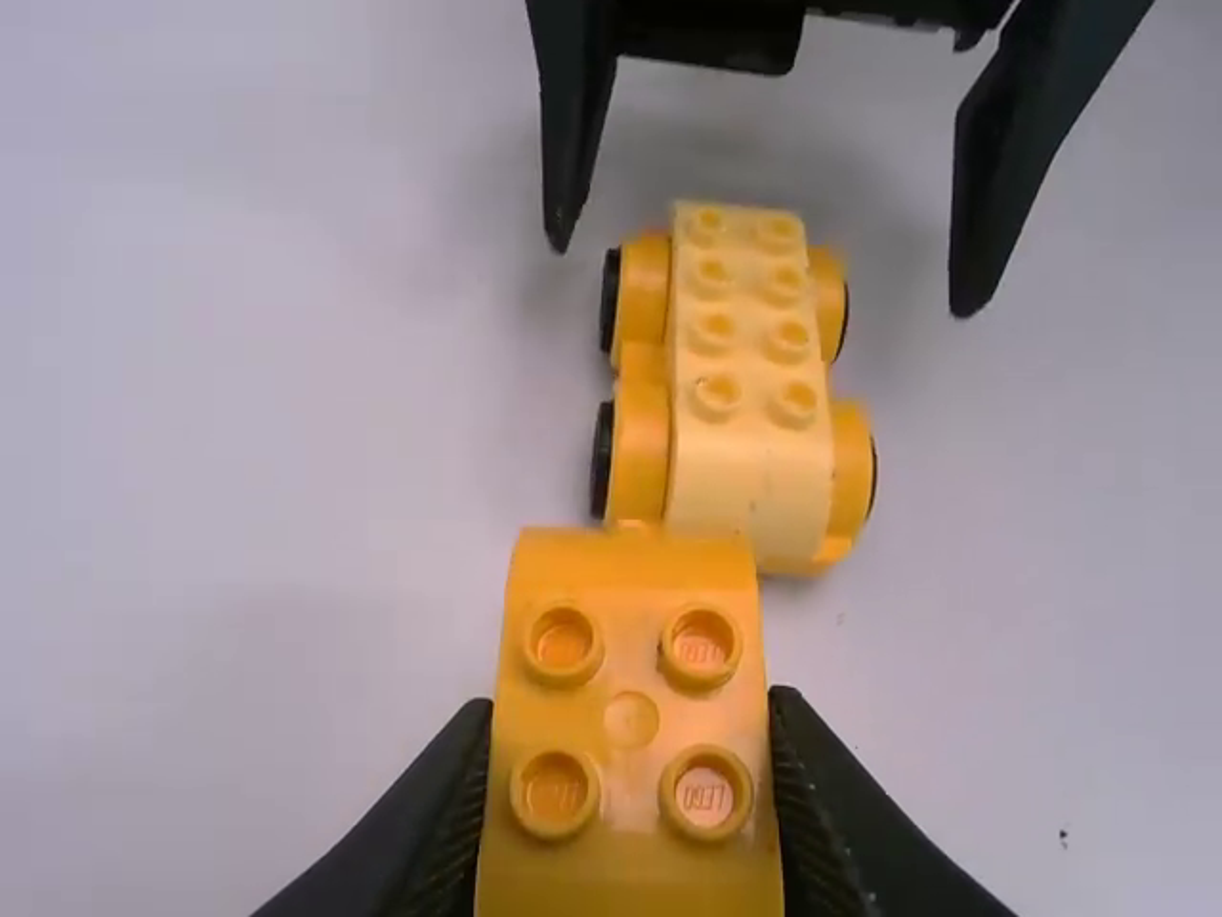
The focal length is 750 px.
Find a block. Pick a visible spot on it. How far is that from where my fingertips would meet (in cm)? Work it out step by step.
Where the fingertips would meet: at (631, 736), depth ≈ 9.5 cm
Block: at (631, 772), depth ≈ 8.3 cm
Ahead = object depth - fingertip depth = 8.3 - 9.5 = -1.2 cm
Right of the fingertips ≈ 0.0 cm
Down from the fingertips ≈ 0.0 cm
Distance = sqrt(ahead^2 + right^2 + down^2) = sqrt((-1.2)^2 + 0.0^2 + 0.0^2) = 1.2 cm
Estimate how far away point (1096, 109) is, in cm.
29.2
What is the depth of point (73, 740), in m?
0.142
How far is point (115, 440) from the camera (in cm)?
17.4
